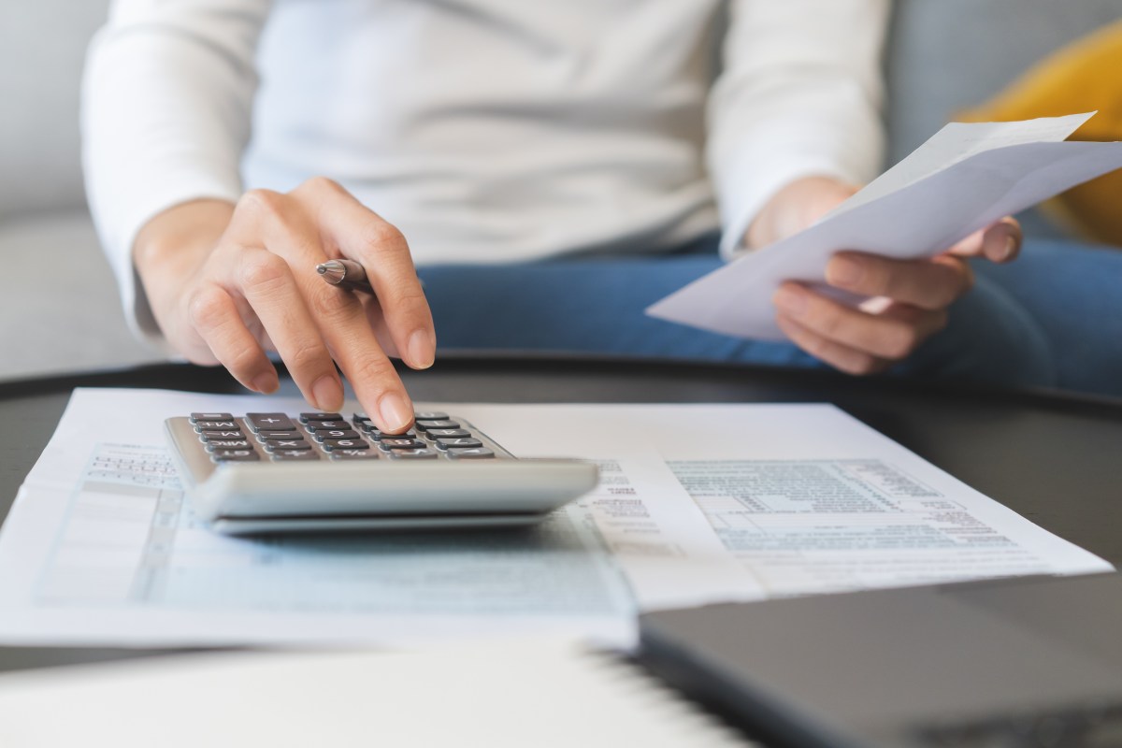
range to the calculator near (360, 476): 526 millimetres
the calculator near (360, 476) span: 140 millimetres
